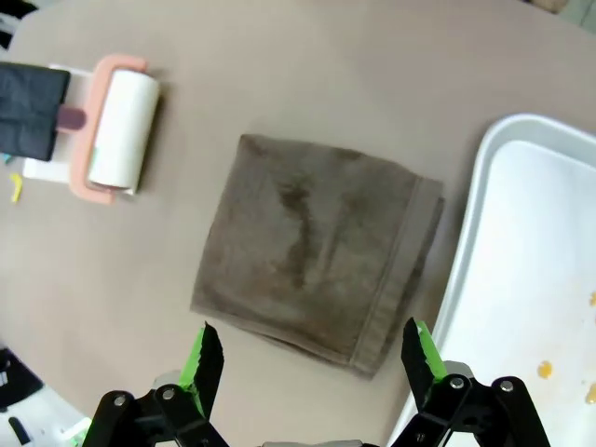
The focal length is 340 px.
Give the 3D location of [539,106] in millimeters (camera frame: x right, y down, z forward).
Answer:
(198, -101, 216)

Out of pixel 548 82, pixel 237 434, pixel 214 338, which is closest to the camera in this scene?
pixel 214 338

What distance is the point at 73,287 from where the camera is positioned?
1.142 ft

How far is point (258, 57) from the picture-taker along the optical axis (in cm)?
27.8

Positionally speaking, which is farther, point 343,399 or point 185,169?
point 185,169

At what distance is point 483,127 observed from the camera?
0.23 metres

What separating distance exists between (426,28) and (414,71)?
4.5cm

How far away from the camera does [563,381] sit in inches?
8.29

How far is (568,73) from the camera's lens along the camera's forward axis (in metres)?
0.20

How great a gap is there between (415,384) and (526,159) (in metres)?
0.21

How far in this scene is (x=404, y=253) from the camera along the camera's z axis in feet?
0.78

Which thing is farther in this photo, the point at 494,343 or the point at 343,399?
the point at 343,399

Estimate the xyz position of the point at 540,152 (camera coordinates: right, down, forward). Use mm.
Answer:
(192, -61, 216)

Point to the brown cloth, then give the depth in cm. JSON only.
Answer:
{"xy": [307, 252], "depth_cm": 26.0}

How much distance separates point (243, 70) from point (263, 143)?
0.08 metres

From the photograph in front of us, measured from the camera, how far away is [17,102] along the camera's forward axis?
0.678 feet

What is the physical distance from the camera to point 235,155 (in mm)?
268

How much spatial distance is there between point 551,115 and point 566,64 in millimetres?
58
